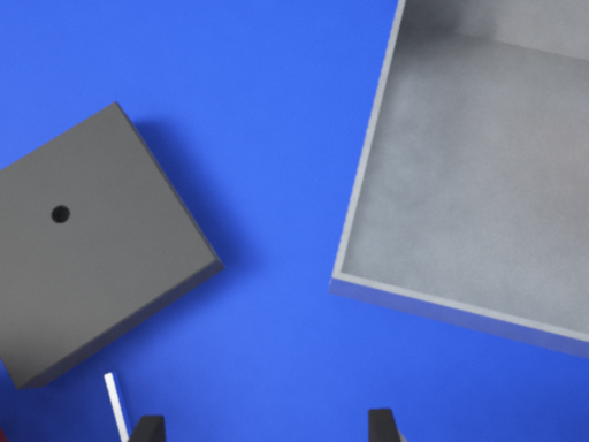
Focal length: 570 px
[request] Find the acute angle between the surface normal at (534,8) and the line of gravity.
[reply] 90°
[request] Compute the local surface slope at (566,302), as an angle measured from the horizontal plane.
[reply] 0°
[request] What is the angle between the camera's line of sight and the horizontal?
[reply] 77°
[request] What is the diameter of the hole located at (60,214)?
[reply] 0.6 centimeters
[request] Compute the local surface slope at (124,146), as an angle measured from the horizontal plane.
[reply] 0°
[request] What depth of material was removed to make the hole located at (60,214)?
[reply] 0.5 centimeters
